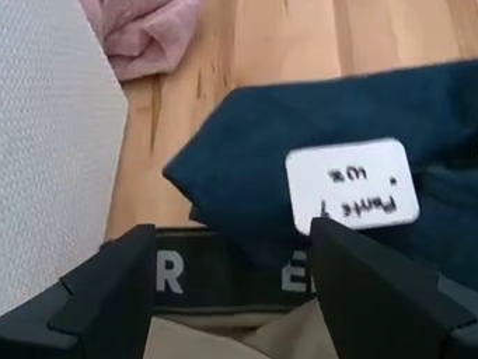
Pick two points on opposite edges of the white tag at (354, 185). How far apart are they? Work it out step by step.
Real size ≈ 5.0 cm
Opposite edges: (290, 194), (411, 178)
Size in pixels = sqrt((411 - 290)^2 + (194 - 178)^2) = 122 px
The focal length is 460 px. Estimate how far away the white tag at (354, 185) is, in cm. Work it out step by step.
Depth = focal length * real size / size in pixels = 460 * 5.0 / 122 = 18.9 cm
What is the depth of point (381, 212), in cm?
18.7
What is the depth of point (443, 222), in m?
0.181
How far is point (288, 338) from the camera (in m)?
0.207
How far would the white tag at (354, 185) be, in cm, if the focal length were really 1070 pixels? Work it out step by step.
Depth = focal length * real size / size in pixels = 1070 * 5.0 / 122 = 43.9 cm
